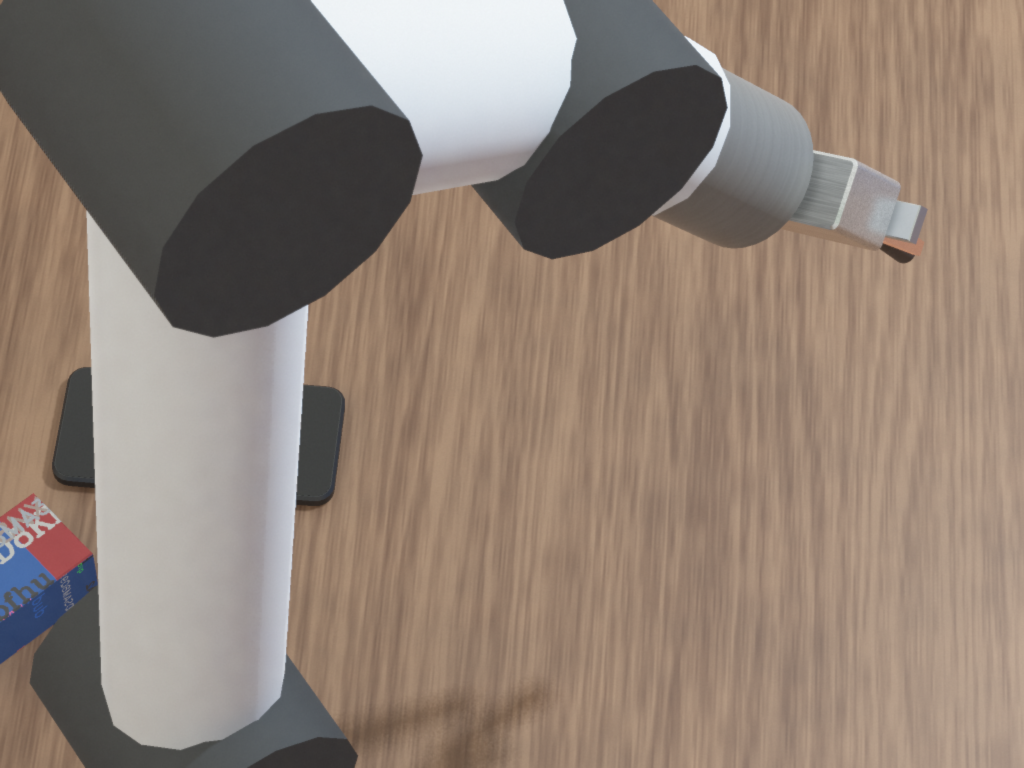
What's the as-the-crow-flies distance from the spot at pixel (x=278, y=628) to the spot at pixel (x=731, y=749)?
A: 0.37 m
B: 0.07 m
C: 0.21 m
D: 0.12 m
A
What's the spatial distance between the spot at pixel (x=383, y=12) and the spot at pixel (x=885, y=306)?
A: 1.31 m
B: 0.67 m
B
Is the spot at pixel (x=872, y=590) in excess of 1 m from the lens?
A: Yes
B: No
A
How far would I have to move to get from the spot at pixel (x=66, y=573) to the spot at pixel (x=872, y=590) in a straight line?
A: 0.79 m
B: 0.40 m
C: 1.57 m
B
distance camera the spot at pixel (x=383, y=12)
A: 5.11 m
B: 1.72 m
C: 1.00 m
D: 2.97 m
C
